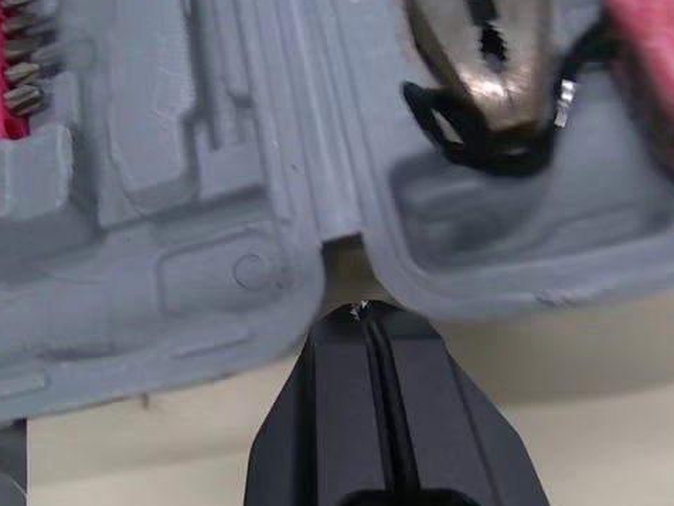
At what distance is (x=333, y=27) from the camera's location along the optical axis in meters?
0.116

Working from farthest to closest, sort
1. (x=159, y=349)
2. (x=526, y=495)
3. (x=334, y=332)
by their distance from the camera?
1. (x=159, y=349)
2. (x=334, y=332)
3. (x=526, y=495)

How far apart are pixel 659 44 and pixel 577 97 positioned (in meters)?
0.016

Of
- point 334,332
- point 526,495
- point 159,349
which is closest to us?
point 526,495

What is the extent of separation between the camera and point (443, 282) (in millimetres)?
96

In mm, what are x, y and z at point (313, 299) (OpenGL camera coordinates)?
(-4, -8, -98)

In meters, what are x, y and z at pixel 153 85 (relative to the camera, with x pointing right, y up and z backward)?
(-0.041, 0.038, -0.124)

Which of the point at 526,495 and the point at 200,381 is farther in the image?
the point at 200,381

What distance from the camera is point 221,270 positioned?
114mm

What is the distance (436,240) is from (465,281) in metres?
0.015

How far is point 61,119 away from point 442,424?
116mm

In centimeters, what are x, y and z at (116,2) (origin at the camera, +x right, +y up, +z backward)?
(-5.2, 6.0, -13.0)

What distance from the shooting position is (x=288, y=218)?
10.3 centimetres

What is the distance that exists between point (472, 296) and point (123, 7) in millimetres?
104

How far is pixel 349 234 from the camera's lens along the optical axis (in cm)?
10.1

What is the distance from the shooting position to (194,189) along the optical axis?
0.388ft

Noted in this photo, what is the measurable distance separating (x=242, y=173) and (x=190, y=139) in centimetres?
1.5

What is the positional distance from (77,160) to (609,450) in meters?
0.123

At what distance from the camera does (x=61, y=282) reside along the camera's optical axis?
120 mm

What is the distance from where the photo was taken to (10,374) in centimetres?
11.0

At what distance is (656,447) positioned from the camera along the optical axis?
9.8 cm

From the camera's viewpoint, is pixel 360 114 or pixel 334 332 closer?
pixel 334 332
